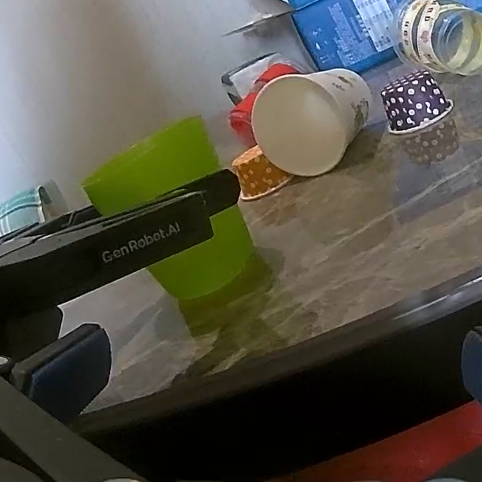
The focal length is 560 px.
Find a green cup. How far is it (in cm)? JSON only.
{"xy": [175, 157], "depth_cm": 26.7}
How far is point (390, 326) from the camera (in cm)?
18.1
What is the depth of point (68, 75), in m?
0.92
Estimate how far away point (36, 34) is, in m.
0.90
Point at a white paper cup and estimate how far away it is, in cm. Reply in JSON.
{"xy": [308, 120], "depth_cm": 36.5}
